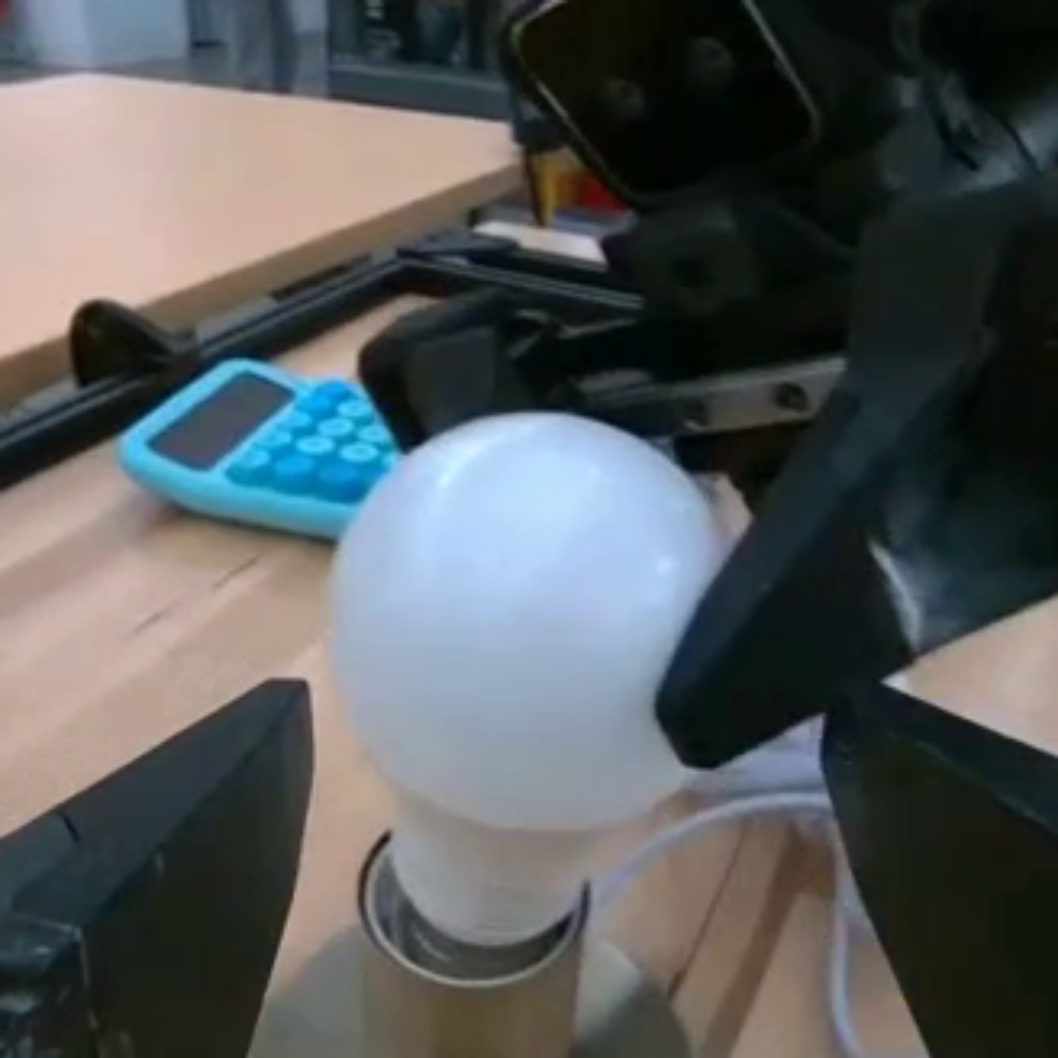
**Question:** Which way, left or right, should the blue calculator be dragged across the image to reach the bulb?
**Answer:** Right

**Question:** versus the bulb, is the blue calculator farther or closer in camera depth?
**Answer:** Farther

**Question:** Is the bulb too broad to fit between fingers with a 2 inches opening?
**Answer:** No

